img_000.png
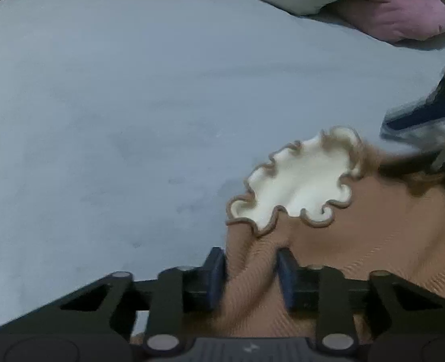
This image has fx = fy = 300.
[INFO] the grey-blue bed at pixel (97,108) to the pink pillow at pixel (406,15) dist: 375 mm
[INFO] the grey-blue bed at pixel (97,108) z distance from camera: 236 mm
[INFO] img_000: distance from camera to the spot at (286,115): 224 mm
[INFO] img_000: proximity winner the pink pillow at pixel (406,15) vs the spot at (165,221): the spot at (165,221)
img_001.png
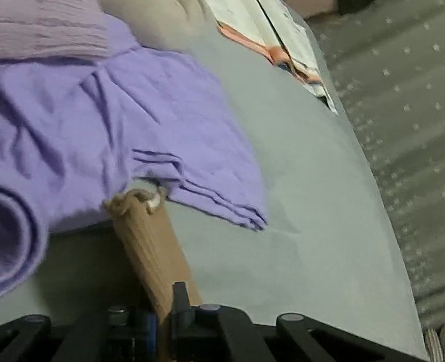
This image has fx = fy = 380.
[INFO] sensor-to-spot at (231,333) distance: 89 mm
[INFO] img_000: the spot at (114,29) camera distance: 342 mm
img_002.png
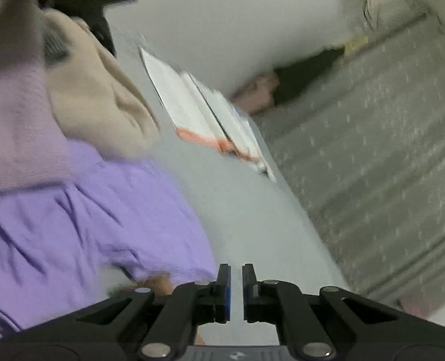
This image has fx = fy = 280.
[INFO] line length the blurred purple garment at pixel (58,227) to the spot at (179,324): 128 mm
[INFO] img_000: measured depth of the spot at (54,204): 178 mm
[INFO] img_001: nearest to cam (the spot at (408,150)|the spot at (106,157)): the spot at (106,157)
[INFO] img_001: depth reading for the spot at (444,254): 1933 mm
